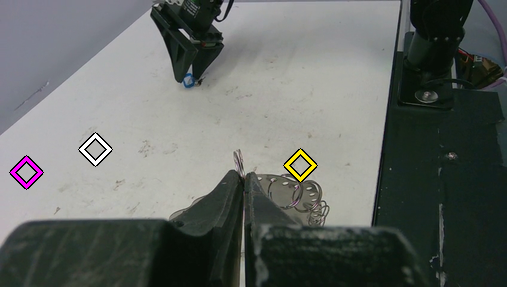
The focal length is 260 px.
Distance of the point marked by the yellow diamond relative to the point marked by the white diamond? 35.2 cm.
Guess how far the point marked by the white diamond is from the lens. 44.8 cm.
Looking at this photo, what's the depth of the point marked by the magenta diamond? 44.3 cm.
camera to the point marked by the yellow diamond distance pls 35.5 cm.
